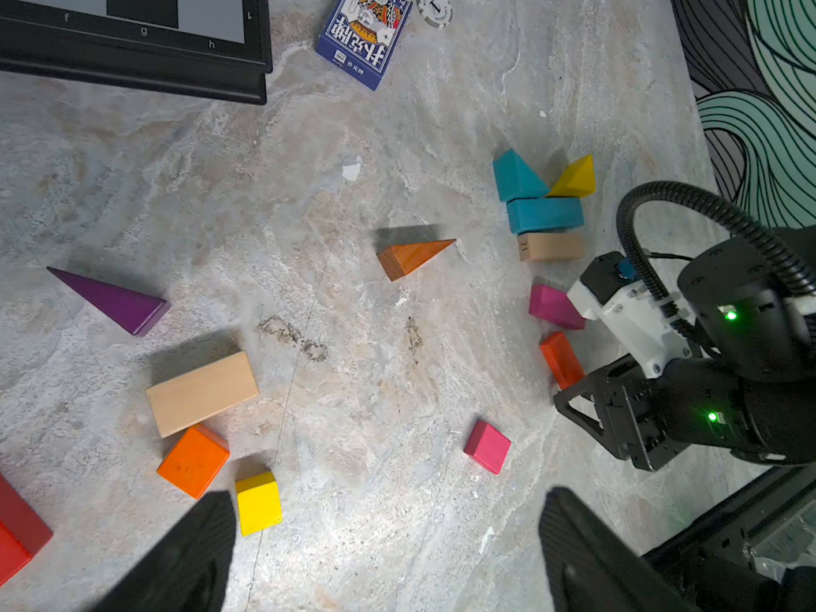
In terms of distance from the viewer, the orange block seen at (197, 458) is, compared with the teal block seen at (517, 181), closer.
the depth move for the beige block seen at (201, 392) to reach the teal block seen at (517, 181), relative to the camera, is farther
The horizontal direction the teal block seen at (517, 181) must move in the image to reach the beige block seen at (201, 392) is left.
Which way the orange block seen at (197, 458) moves to reach the pink cube seen at (486, 446), left or right in the image: right.
The teal block seen at (517, 181) is the target; the vertical direction the beige block seen at (201, 392) needs to travel in the image is up.
